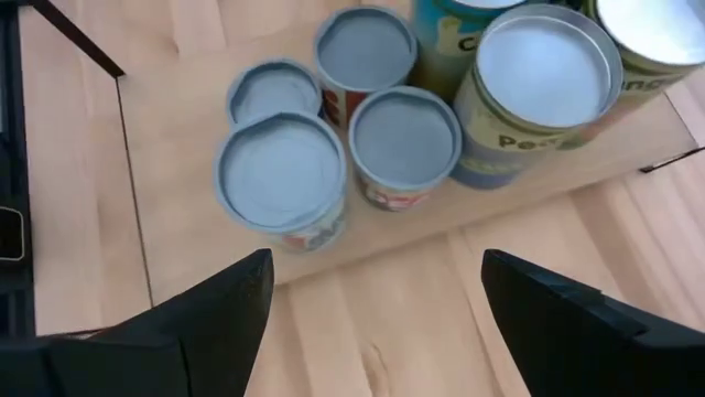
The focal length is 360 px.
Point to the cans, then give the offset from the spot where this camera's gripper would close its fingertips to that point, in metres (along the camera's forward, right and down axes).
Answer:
(336, 165), offset (0.070, -0.017, -0.036)

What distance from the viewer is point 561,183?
0.842ft

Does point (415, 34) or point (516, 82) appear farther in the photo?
point (415, 34)

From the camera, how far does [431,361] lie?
26.5 centimetres

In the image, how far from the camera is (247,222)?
16.8cm

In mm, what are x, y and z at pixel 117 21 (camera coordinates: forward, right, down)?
(360, -237, -183)

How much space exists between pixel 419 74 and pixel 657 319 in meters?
0.209

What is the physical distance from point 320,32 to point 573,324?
21.5cm

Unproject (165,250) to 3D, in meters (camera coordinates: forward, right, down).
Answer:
(0.244, -0.127, 0.034)

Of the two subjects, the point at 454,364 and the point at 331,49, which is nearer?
the point at 331,49

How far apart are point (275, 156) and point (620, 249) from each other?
285mm

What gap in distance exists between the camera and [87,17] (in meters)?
0.364

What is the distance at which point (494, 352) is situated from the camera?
26.7cm

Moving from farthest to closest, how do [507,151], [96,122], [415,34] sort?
[96,122]
[415,34]
[507,151]

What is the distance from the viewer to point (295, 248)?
0.754 feet

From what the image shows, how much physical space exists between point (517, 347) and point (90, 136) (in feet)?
1.230

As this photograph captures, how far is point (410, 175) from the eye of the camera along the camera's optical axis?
0.205m

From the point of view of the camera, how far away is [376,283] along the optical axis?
0.924 feet
